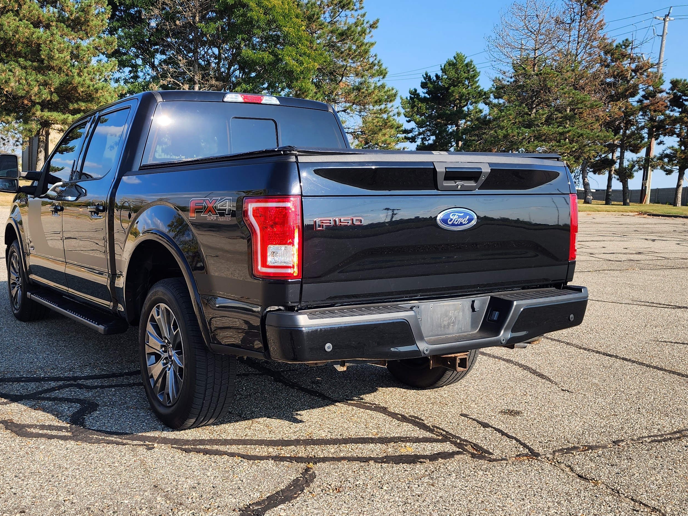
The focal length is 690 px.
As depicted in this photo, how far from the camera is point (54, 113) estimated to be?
111 ft

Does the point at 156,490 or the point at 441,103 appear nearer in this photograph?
the point at 156,490

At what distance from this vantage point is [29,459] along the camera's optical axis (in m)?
3.19

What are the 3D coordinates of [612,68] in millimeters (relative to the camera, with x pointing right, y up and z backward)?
(21054, 14992, -57157)

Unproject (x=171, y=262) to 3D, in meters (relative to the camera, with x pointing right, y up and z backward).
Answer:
(-1.00, -0.02, -3.88)

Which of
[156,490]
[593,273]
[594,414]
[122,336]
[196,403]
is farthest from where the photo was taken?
[593,273]

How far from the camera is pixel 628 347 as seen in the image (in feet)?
20.2

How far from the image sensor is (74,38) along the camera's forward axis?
35273 millimetres

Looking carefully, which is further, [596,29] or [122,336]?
[596,29]

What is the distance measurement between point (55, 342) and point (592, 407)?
13.5 ft

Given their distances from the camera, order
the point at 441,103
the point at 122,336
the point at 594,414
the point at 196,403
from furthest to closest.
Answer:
the point at 441,103 → the point at 122,336 → the point at 594,414 → the point at 196,403

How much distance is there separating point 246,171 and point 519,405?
7.78 ft

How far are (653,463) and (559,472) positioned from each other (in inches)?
20.7

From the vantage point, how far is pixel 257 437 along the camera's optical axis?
364cm

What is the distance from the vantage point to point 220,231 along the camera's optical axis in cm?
321

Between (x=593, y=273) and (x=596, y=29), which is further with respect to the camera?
(x=596, y=29)

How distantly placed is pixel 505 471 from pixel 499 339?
2.05 feet

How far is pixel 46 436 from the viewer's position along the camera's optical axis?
3.50 meters

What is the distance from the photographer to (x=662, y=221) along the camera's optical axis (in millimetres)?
32588

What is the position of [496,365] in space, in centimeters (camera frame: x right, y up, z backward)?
(115, -83, -541)

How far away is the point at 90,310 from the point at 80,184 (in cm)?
96

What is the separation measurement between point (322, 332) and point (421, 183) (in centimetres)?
91

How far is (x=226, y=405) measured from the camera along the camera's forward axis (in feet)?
11.7
